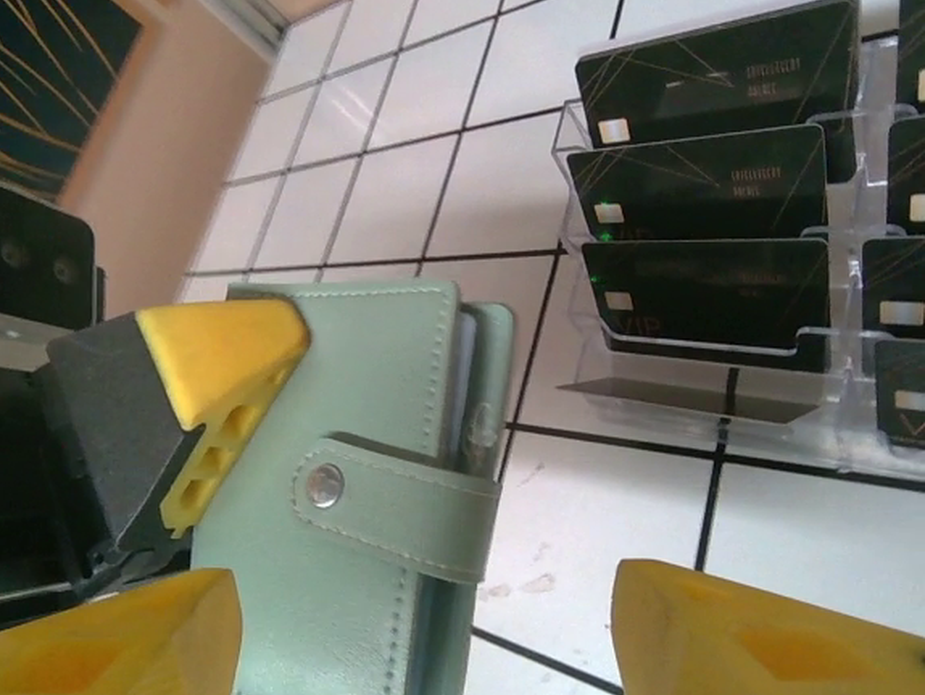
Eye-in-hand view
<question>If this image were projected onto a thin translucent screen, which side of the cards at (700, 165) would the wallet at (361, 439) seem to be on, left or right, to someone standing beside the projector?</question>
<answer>Left.</answer>
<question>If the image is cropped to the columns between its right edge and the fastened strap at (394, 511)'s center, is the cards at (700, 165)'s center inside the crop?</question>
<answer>Yes.</answer>
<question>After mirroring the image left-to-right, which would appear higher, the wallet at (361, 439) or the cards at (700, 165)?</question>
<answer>The cards.</answer>
